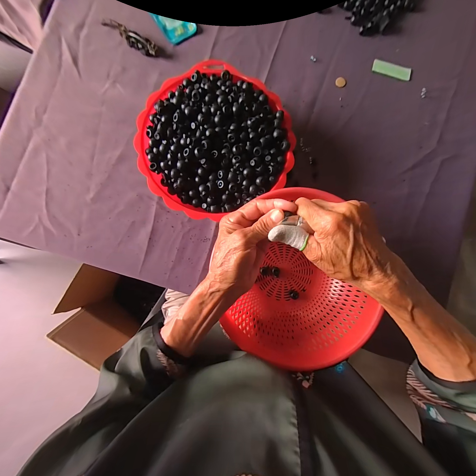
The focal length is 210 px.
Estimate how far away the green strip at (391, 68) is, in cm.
42.7
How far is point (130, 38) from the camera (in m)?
0.386
